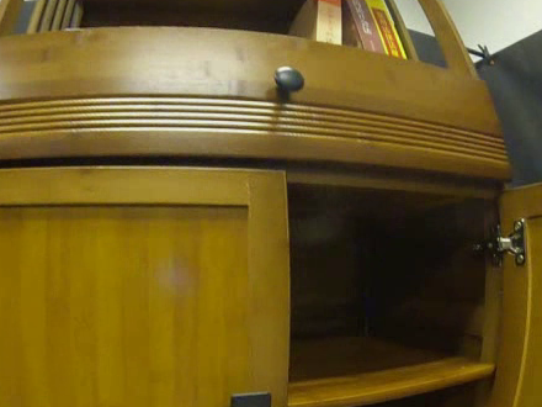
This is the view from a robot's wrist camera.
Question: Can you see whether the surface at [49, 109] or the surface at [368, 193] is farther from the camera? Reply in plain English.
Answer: For the surface at [49, 109] versus the surface at [368, 193], the deeper object is the surface at [368, 193].

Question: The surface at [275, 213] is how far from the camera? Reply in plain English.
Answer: The camera's distance to the surface at [275, 213] comes out to 30.0 cm.

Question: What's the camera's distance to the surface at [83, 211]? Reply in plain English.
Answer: In camera coordinates, the surface at [83, 211] has a depth of 25.2 cm.

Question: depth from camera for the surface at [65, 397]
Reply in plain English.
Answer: Judging by eye, the surface at [65, 397] is 22.1 cm from the camera.

